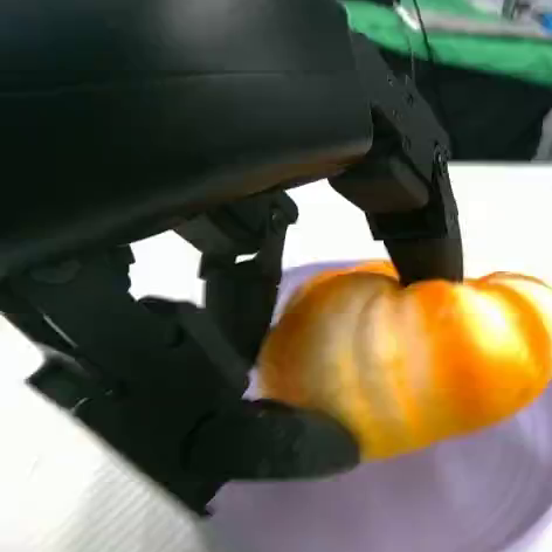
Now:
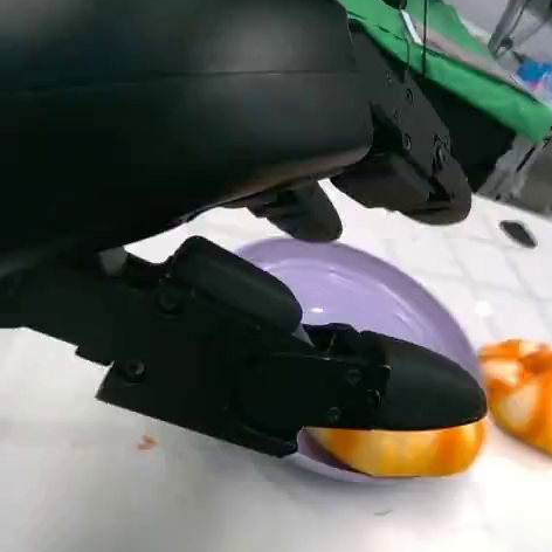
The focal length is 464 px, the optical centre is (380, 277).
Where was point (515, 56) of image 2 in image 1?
[535, 15]
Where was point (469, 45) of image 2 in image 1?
[478, 17]
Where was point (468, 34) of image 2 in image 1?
[476, 9]
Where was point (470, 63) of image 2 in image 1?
[481, 33]
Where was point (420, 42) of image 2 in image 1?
[419, 30]
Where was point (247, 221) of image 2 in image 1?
hidden
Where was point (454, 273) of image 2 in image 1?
[512, 259]
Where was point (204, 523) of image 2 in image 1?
out of view
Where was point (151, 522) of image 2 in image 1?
out of view
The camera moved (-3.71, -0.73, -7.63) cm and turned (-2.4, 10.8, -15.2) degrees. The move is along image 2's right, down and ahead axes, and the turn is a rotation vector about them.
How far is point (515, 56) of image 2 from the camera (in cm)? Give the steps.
Match in image 1: (535, 15)
Lens distortion: too large to triangulate
Estimated depth ~ 151.9 cm
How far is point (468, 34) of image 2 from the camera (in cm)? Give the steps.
Match in image 1: (476, 9)
Lens distortion: too large to triangulate
Estimated depth ~ 127.4 cm
